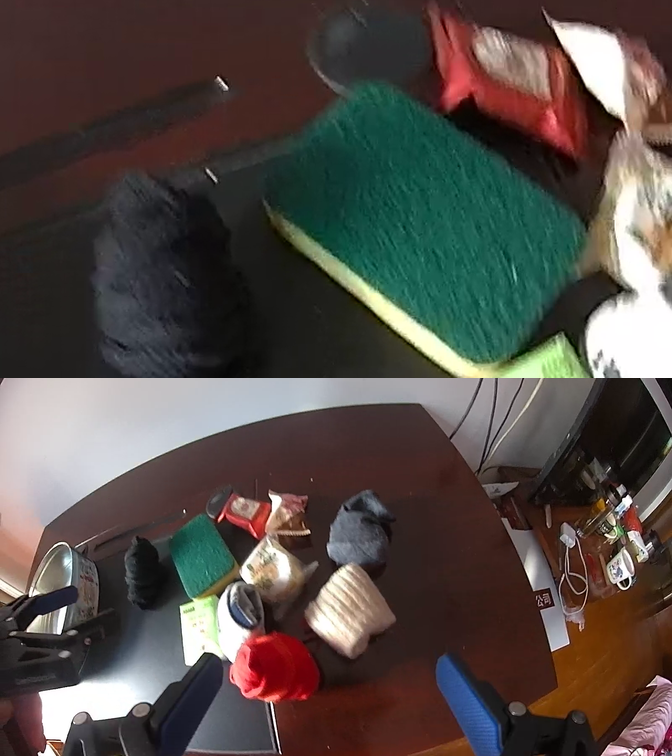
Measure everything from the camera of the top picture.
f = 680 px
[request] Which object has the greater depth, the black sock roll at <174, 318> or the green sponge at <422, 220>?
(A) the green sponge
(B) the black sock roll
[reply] (A)
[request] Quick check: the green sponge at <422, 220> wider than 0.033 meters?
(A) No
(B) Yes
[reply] (B)
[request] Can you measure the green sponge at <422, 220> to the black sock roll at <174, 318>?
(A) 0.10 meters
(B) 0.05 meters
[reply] (A)
